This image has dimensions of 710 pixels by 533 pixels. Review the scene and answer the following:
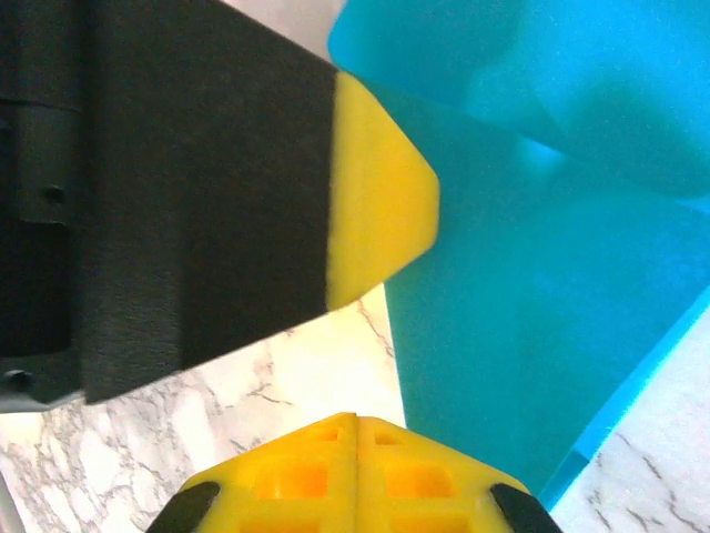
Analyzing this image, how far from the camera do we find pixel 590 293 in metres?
0.081

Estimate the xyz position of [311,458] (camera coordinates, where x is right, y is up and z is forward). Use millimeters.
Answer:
(-7, -31, 71)

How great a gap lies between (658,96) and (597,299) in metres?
0.037

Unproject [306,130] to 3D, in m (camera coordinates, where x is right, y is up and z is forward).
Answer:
(-0.007, 0.020, 0.062)

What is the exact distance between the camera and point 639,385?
0.077 meters

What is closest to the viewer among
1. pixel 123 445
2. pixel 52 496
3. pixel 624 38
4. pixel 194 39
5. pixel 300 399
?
pixel 194 39

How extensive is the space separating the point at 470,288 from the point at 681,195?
0.040m

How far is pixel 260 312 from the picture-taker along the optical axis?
6.3cm

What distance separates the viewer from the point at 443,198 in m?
0.096

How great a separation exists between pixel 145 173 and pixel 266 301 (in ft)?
0.076

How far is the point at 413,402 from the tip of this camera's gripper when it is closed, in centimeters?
1.6

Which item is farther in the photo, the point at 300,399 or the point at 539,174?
the point at 300,399

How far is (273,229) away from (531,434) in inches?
2.58

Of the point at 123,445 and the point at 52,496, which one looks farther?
the point at 52,496

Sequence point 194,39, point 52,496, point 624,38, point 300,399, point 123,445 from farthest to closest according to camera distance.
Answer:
point 52,496 → point 123,445 → point 300,399 → point 624,38 → point 194,39

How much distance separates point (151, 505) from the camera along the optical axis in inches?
6.37

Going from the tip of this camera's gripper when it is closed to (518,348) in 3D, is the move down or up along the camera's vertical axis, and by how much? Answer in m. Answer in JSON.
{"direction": "up", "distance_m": 0.020}

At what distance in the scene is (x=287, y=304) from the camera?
0.064 meters

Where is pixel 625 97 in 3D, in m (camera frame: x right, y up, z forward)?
(0.049, 0.031, 0.079)

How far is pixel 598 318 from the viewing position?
0.263 ft

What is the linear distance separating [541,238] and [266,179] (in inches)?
2.17

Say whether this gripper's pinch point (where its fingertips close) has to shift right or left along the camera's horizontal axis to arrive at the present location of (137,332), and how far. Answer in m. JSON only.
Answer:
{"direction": "left", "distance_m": 0.030}

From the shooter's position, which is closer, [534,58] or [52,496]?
[534,58]

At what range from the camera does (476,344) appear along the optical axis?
0.092 meters

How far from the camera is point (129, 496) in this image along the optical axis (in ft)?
0.558

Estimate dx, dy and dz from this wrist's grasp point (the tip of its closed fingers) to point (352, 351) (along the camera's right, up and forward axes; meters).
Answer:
(-0.001, 0.015, 0.019)

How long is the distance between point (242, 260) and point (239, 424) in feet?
0.300
